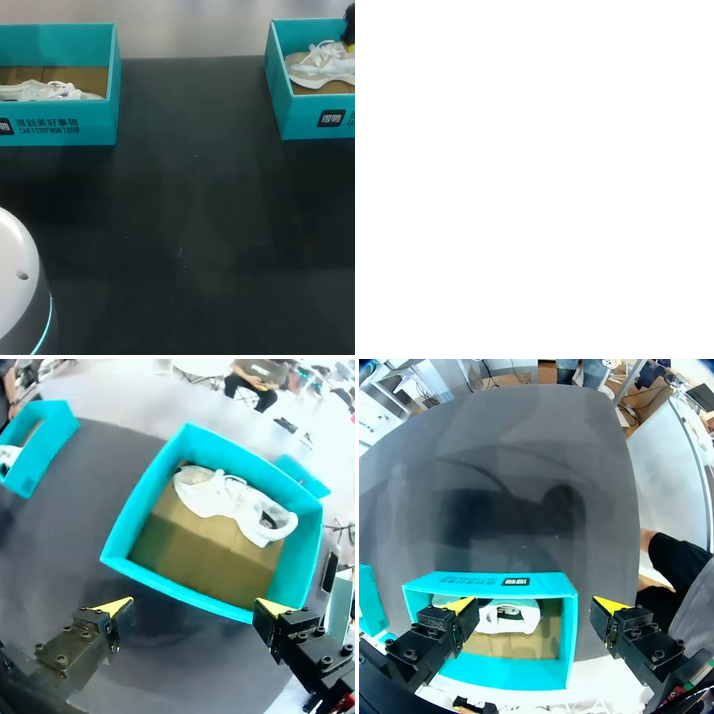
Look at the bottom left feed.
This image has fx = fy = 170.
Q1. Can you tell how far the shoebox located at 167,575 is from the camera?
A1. about 366 mm

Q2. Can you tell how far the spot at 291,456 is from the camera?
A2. about 652 mm

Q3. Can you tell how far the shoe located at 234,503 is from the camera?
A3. about 297 mm

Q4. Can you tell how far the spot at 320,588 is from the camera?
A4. about 387 mm

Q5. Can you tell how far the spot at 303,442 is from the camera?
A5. about 662 mm

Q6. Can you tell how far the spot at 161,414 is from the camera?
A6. about 444 mm

